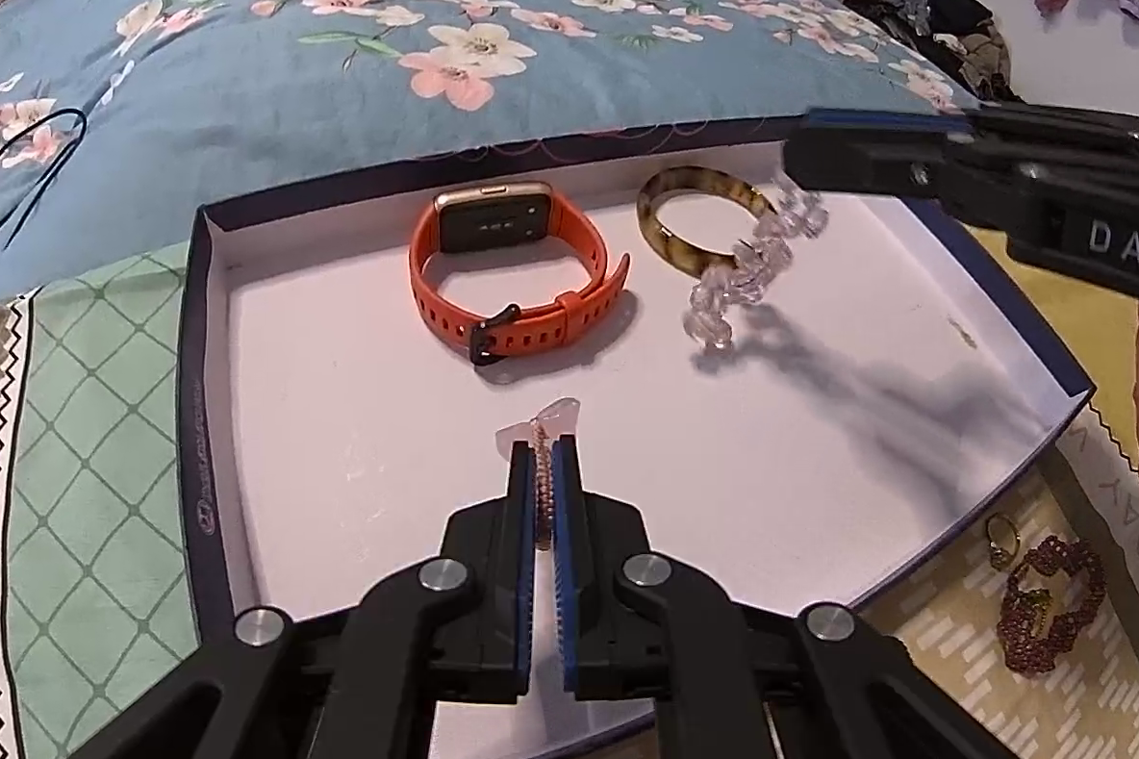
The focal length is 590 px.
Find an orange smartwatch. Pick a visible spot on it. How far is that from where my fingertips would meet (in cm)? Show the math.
Where the fingertips would meet: at (537, 459), depth ~ 13.1 cm
Orange smartwatch: at (496, 215), depth ~ 20.5 cm
Ahead = object depth - fingertip depth = 20.5 - 13.1 = 7.4 cm
Right of the fingertips ~ -1.4 cm
Down from the fingertips ~ -6.6 cm
Straight-line distance = sqrt(ahead**2 + right**2 + down**2) = sqrt(7.4**2 + (-1.4)**2 + (-6.6)**2) = 10.0 cm
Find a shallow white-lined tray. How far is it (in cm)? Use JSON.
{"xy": [881, 398], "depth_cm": 18.6}
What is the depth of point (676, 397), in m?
0.18
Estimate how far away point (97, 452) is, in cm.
14.6
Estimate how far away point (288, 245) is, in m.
0.20
